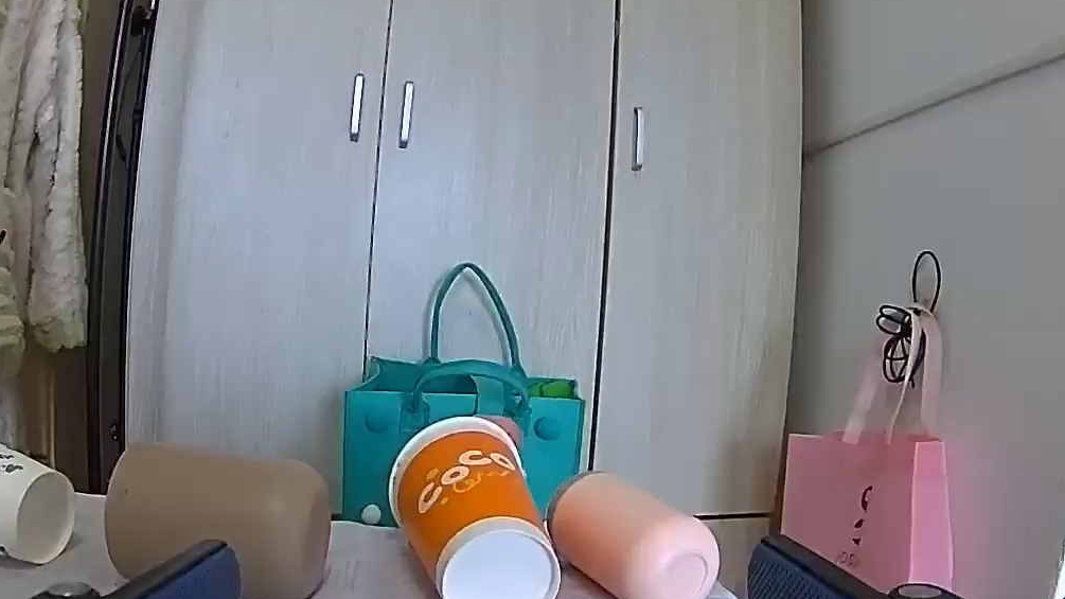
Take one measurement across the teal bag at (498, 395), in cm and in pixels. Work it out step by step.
Physical span: about 28.2 cm
Edges: (346, 392), (580, 398)
Span in the image = sqrt((580 - 346)^2 + (398 - 392)^2) = 234 px
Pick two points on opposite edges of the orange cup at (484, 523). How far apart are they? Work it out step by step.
Physical span: about 6.9 cm
Edges: (413, 550), (534, 505)
Span in the image = sqrt((534 - 413)^2 + (550 - 505)^2) = 129 px
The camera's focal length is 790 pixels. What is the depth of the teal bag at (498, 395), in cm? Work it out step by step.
Distance = focal length * physical span / span in the image = 790 * 28.2 / 234 = 95.2 cm
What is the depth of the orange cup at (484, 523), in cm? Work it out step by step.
Distance = focal length * physical span / span in the image = 790 * 6.9 / 129 = 42.3 cm
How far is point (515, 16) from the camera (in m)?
1.107
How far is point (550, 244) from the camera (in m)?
1.152
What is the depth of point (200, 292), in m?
1.057
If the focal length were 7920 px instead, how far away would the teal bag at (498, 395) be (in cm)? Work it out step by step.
Distance = focal length * physical span / span in the image = 7920 * 28.2 / 234 = 954.5 cm
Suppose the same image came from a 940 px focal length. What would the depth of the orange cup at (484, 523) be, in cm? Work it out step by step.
Distance = focal length * physical span / span in the image = 940 * 6.9 / 129 = 50.3 cm
